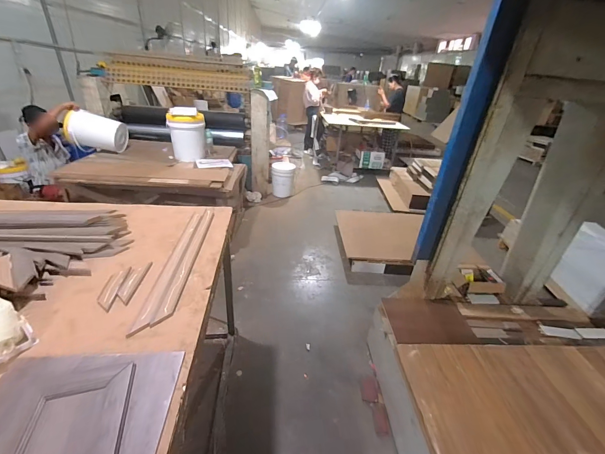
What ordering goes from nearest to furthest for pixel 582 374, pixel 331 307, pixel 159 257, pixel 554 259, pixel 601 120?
pixel 159 257 < pixel 601 120 < pixel 582 374 < pixel 554 259 < pixel 331 307

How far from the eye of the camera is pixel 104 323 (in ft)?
2.466

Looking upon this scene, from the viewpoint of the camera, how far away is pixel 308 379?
4.990ft

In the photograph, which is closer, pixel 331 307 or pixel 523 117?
pixel 523 117

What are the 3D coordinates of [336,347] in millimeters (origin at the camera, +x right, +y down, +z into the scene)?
(205, 737, 1740)

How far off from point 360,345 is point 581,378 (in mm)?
1015

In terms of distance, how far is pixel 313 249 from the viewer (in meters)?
2.580

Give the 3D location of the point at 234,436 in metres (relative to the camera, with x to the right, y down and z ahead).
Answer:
(-0.286, 0.874, 1.192)

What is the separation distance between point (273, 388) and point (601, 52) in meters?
2.125

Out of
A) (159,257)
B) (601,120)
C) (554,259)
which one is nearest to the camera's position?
(159,257)

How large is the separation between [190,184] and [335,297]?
1.362 m

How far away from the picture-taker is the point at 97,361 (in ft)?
2.092

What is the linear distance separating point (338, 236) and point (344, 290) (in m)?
0.627

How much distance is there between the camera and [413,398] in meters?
1.150

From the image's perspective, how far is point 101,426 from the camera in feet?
1.742

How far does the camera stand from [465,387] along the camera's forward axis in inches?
46.95

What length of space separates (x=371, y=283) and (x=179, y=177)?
1.702 meters

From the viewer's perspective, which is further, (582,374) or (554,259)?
(554,259)

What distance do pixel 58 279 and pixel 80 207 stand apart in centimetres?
51.1

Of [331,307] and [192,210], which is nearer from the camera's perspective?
[192,210]

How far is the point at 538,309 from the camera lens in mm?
1660

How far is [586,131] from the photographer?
1205mm

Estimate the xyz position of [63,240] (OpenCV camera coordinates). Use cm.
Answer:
(-83.4, 4.8, 99.7)
